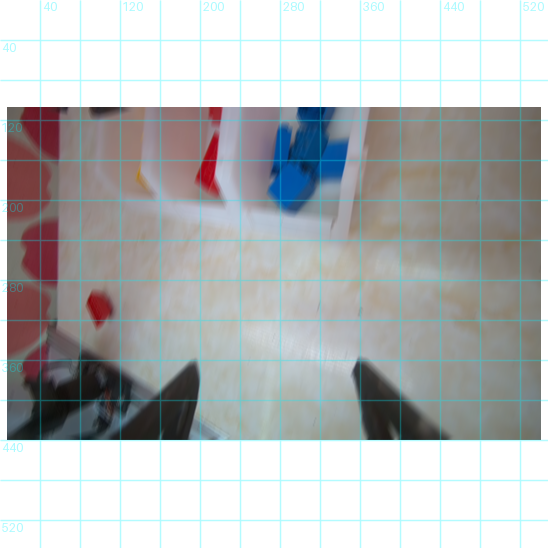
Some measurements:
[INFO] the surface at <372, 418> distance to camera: 8 cm
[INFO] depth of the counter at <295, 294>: 24 cm
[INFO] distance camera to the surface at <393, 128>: 19 cm
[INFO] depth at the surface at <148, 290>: 36 cm
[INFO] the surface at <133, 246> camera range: 37 cm
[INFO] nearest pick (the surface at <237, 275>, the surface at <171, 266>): the surface at <237, 275>
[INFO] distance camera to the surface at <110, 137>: 28 cm
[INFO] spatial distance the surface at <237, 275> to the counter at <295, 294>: 9 cm
